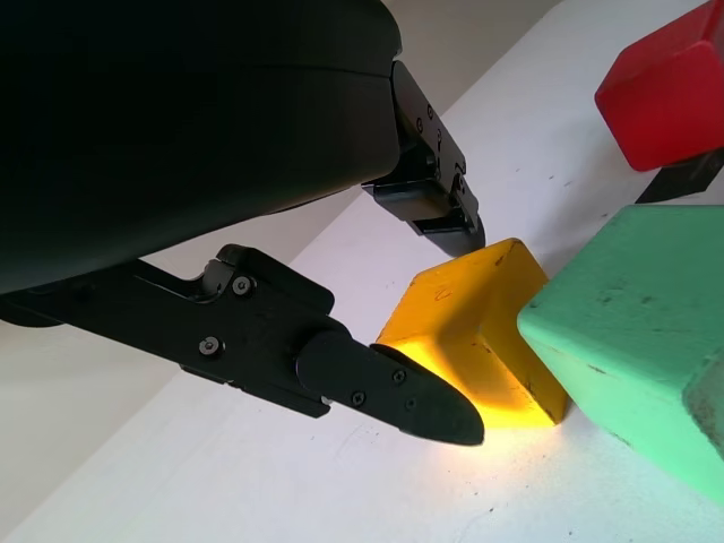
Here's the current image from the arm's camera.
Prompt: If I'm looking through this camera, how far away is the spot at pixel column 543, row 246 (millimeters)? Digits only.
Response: 220

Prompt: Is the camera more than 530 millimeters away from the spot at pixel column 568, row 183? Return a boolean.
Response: false

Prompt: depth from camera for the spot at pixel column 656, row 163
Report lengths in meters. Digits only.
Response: 0.207

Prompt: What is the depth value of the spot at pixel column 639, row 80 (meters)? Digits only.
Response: 0.187

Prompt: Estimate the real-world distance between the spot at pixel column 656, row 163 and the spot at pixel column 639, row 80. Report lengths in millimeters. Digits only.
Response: 42

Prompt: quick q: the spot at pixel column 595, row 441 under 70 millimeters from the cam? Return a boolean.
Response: false

